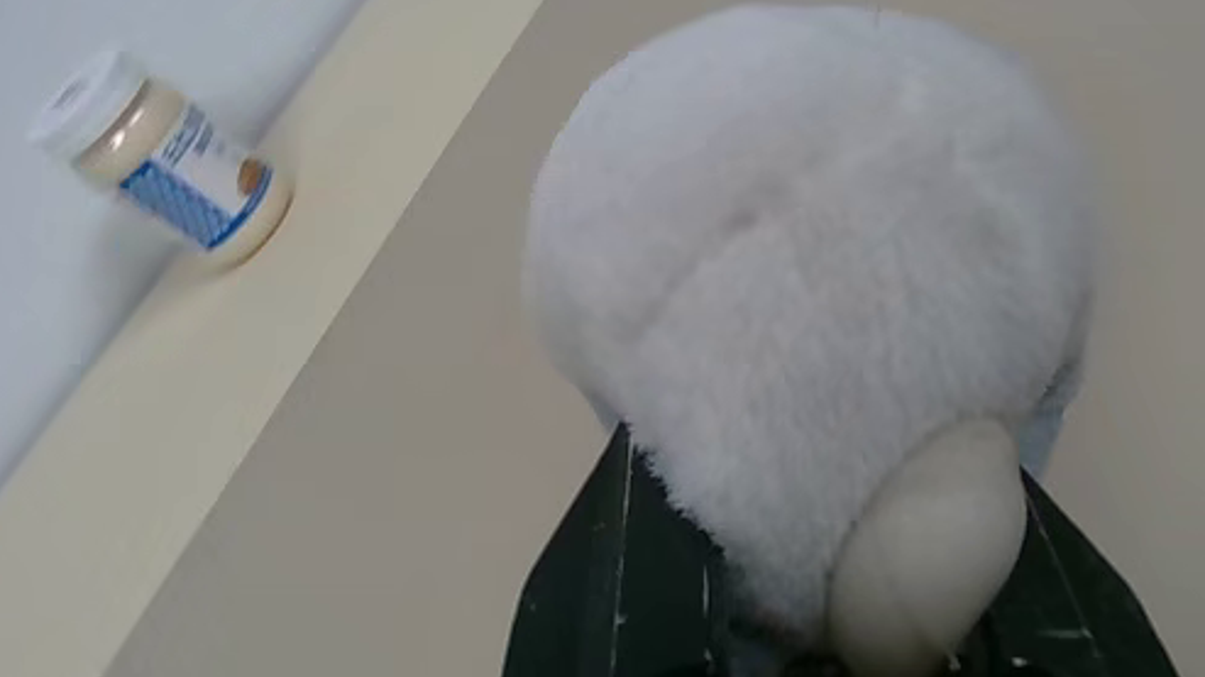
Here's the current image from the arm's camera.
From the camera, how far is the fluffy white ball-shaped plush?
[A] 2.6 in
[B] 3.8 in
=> A
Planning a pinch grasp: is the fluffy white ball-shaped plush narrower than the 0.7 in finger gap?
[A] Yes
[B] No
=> B
